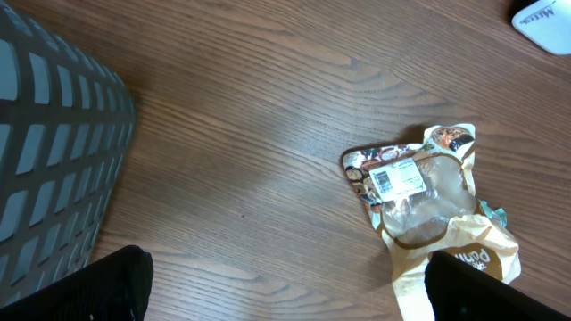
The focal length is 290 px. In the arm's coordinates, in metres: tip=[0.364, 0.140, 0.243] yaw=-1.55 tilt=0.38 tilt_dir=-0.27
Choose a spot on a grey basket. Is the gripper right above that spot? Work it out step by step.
Grey basket: at (68, 115)
Where the gripper would land: (262, 169)
Error right in the image ≈ -0.115 m
Error up in the image ≈ 0.051 m
Image right, in the arm's axes = (cos(yaw), sin(yaw)) = (cos(-1.55), sin(-1.55)) = (0.021, -1.000)
Image up, in the arm's axes = (-sin(yaw), cos(yaw)) = (1.000, 0.021)
Move = error right * image right + error up * image up = -0.115 * (0.021, -1.000) + 0.051 * (1.000, 0.021) = (0.049, 0.116) m
New position = tip + move = (0.364, 0.140) + (0.049, 0.116) = (0.413, 0.256) m
Distance to move = sqrt(0.049^2 + 0.116^2) = 0.126 m
Lined up (within 0.02 m)? 0.126 >= 0.02, so no
